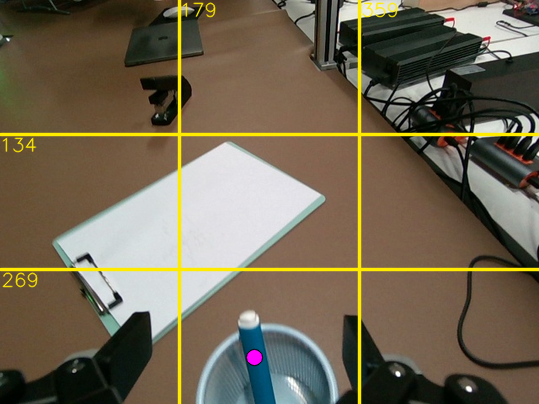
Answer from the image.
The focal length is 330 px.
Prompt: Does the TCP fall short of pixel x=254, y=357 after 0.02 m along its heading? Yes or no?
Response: yes

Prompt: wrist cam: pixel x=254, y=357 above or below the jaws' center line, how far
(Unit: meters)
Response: down: 0.05 m

